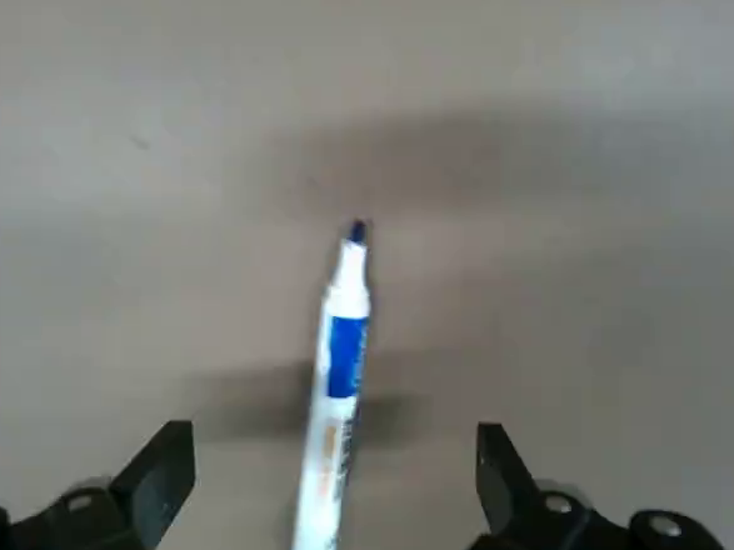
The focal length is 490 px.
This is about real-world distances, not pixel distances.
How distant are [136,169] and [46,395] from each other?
3.57 inches

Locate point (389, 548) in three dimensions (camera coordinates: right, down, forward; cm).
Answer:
(0.9, 10.9, 19.2)

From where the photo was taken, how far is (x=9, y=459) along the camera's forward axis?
0.592 feet

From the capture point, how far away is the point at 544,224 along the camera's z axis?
0.545 feet

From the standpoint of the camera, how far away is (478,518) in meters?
0.19

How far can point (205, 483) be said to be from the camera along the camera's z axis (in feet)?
0.60

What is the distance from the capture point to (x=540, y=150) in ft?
0.53

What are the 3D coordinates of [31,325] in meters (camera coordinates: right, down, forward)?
(-0.119, 0.018, 0.170)

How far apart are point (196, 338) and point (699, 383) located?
0.18 metres

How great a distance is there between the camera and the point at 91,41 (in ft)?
0.49

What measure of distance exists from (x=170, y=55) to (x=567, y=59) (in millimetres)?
126

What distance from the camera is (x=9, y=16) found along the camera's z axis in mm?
148

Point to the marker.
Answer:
[336, 380]

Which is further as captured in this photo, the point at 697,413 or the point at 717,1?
the point at 697,413

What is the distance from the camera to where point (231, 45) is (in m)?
0.15

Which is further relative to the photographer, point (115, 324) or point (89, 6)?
point (115, 324)

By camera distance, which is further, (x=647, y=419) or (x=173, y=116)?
(x=647, y=419)

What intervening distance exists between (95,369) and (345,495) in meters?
0.10
